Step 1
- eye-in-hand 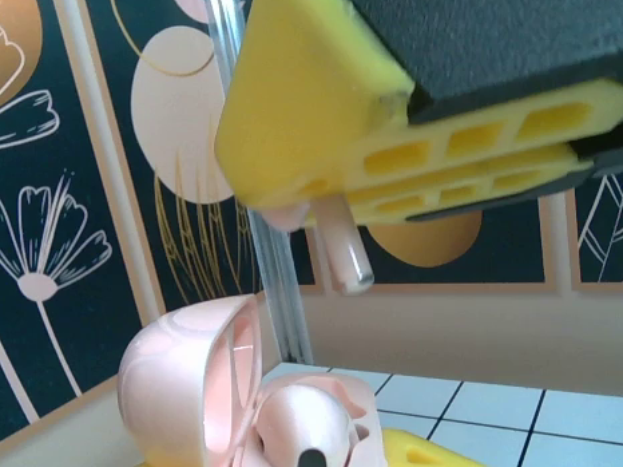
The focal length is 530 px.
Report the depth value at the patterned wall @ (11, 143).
About 21.5 inches.
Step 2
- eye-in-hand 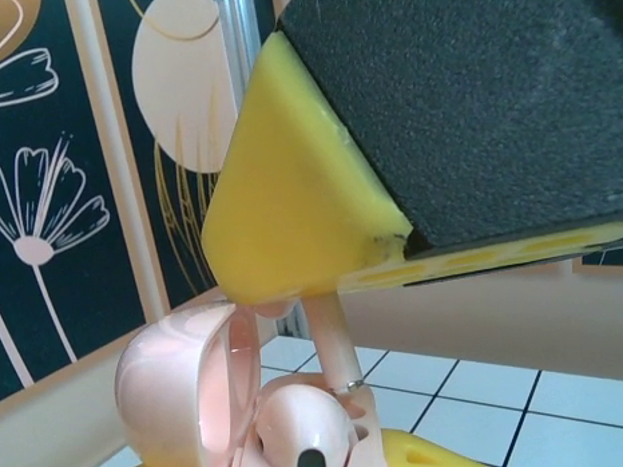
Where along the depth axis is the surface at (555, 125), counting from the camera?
About 2.3 inches.
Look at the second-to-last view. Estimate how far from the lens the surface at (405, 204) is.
About 4.3 inches.
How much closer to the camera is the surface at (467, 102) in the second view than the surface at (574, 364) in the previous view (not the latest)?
24.3 inches.
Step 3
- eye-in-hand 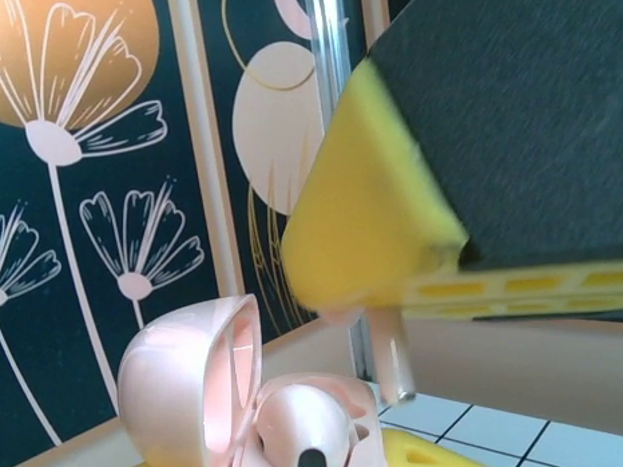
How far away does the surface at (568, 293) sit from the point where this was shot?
About 3.2 inches.
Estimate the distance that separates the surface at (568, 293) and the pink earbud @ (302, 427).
About 1.8 inches.
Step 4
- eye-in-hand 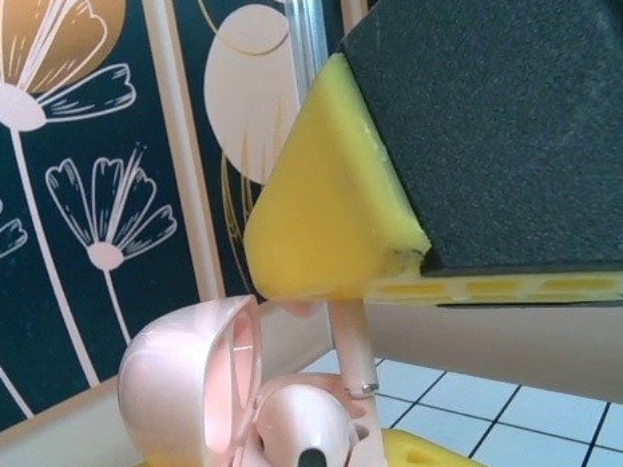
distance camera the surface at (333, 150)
About 2.9 inches.
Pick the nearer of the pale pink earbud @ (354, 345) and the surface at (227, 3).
The pale pink earbud @ (354, 345).
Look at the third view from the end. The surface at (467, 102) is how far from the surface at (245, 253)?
About 1.5 inches.
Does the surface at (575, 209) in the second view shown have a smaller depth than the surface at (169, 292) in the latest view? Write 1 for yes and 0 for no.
1
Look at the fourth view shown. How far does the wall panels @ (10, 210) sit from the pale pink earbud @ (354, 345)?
About 20.0 inches.
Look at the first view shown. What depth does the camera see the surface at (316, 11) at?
About 2.9 inches.
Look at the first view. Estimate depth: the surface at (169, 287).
About 27.9 inches.
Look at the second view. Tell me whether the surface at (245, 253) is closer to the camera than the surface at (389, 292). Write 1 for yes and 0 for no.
1
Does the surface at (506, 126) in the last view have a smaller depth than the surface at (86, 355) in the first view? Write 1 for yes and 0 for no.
1
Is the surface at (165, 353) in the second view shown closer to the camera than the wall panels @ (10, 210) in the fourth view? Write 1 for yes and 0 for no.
1
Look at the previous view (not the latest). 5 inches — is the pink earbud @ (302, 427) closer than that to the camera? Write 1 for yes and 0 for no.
1
